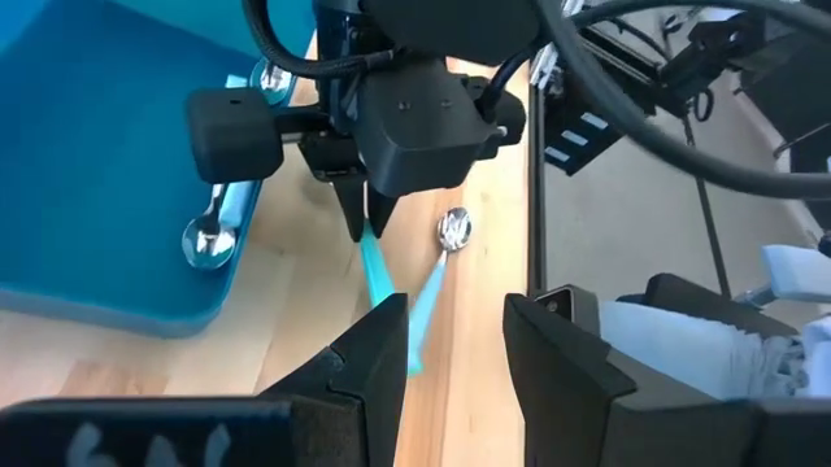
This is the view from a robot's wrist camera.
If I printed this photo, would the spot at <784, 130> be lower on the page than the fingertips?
no
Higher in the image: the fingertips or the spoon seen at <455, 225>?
the spoon seen at <455, 225>
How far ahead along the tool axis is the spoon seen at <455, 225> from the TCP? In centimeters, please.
around 22.7 centimeters
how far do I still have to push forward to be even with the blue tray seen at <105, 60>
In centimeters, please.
around 21.5 centimeters
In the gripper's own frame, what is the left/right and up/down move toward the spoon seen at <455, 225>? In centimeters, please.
right 1.8 centimeters, down 5.1 centimeters
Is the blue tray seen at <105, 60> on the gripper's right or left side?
left
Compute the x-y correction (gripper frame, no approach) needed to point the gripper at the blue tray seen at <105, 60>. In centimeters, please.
left 22.8 centimeters, up 7.3 centimeters
